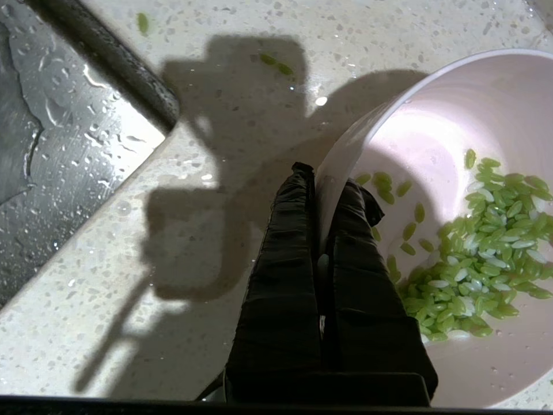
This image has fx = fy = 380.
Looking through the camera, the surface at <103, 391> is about 19.7 centimetres away.
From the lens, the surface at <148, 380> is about 20.1 centimetres away.
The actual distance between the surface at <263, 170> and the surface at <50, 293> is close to 12.4 centimetres.
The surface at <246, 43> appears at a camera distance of 19.2 centimetres.
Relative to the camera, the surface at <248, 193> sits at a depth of 20.0 centimetres.
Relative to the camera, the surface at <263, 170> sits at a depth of 20.0 centimetres.
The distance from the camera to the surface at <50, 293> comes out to 18.7 centimetres.
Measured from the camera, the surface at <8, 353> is 18.6 centimetres away.
